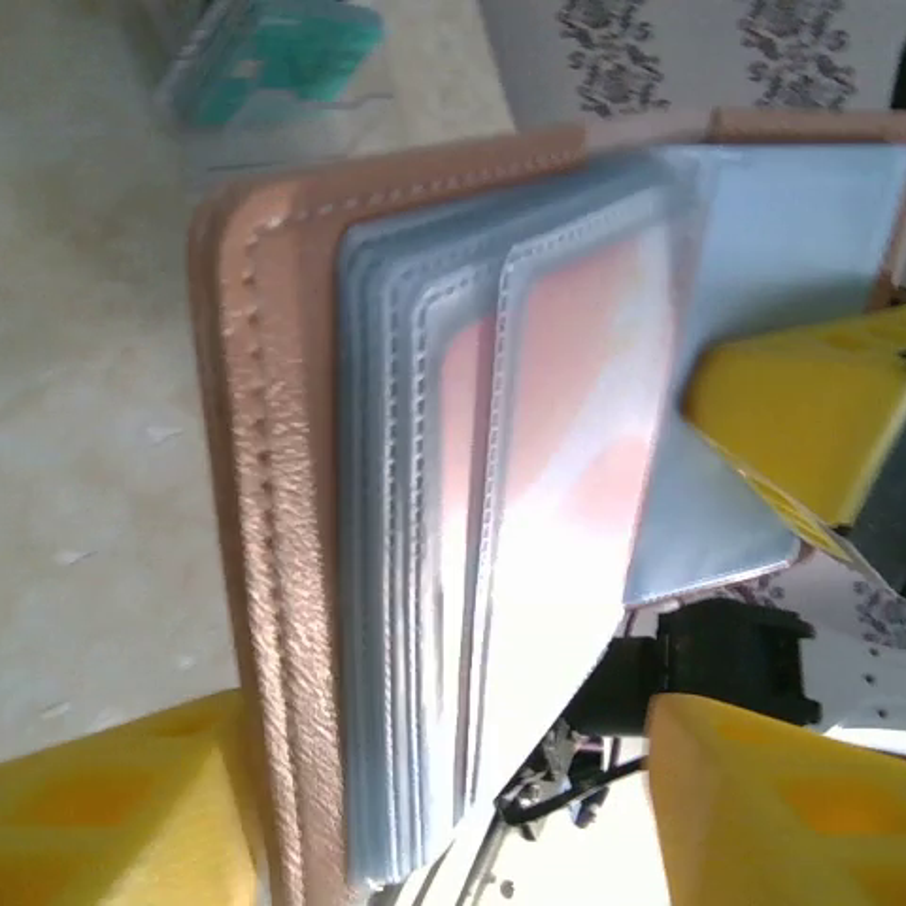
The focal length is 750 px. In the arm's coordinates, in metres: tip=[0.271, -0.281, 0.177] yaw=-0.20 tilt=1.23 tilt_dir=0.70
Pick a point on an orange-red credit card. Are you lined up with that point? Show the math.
Orange-red credit card: at (574, 416)
Going straight down, the gripper lands at: (462, 730)
Error right in the image ≈ 0.000 m
Error up in the image ≈ 0.040 m
Image right, in the arm's axes = (cos(yaw), sin(yaw)) = (cos(-0.20), sin(-0.20)) = (0.980, -0.199)
Image up, in the arm's axes = (-sin(yaw), cos(yaw)) = (0.199, 0.980)
Move = error right × image right + error up × image up = 0.000 × (0.980, -0.199) + 0.040 × (0.199, 0.980) = (0.008, 0.039) m
Goal = tip + move = (0.271, -0.281) + (0.008, 0.039) = (0.279, -0.242) m
Distance to move = √(0.008² + 0.039²) = 0.040 m
Lined up (within 0.02 m)? 0.040 ≥ 0.02, so no
